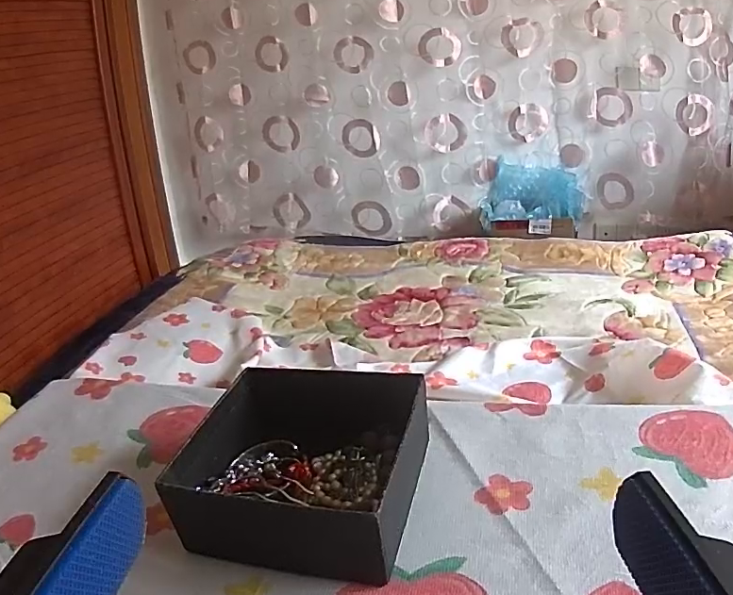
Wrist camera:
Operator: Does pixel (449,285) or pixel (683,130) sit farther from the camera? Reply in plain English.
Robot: Pixel (683,130), by depth.
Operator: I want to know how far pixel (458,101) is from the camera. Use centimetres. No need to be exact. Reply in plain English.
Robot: Looks like 204 centimeters.
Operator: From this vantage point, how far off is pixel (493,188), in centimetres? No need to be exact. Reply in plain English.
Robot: Depth: 213 centimeters.
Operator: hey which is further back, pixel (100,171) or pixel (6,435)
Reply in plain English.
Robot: That would be pixel (100,171).
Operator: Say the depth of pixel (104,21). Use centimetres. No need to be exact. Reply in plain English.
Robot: The camera is 123 centimeters from pixel (104,21).
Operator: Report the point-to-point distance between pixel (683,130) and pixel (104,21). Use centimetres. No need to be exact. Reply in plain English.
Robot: The distance is about 190 centimeters.
